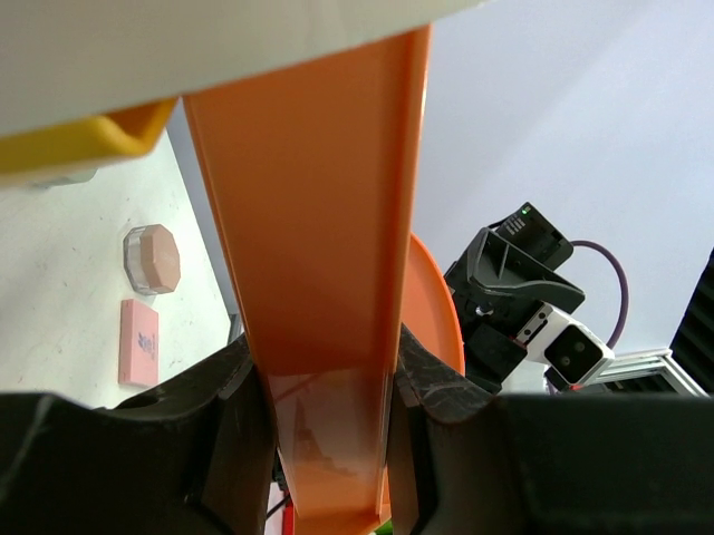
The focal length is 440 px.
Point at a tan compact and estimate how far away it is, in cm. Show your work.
Position in the image: (152, 256)
Edges: (146, 225), (157, 294)
Apparent size = sqrt((157 - 146)^2 + (294 - 225)^2) = 70 px
Physical size ≈ 6.7 cm
Distance from the camera = focal length * physical size / apparent size = 440 * 6.7 / 70 = 42.1 cm
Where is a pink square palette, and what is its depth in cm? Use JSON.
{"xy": [140, 342], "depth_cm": 38.7}
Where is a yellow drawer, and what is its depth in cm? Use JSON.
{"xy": [84, 146], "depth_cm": 4.2}
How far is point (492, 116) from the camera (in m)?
0.671
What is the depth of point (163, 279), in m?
0.418
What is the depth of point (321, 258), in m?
0.074
